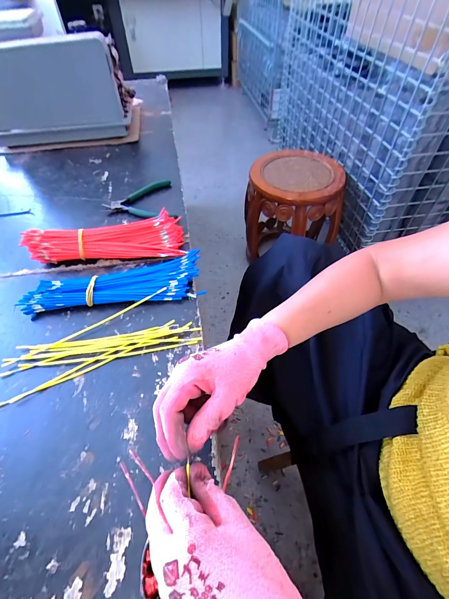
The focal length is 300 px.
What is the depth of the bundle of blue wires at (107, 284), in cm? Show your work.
Endpoints: (19, 308), (198, 271)
Physical span ≈ 28.1 cm
Span in pixels = √((198 − 19)² + (308 − 271)²) = 183 px
Depth = focal length × physical span ÷ span in pixels = 300 × 28.1 ÷ 183 = 46.1 cm
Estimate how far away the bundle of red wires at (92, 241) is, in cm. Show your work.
Endpoints: (20, 242), (183, 231)
Physical span ≈ 27.6 cm
Span in pixels = √((183 − 20)² + (242 − 231)²) = 163 px
Depth = focal length × physical span ÷ span in pixels = 300 × 27.6 ÷ 163 = 50.8 cm
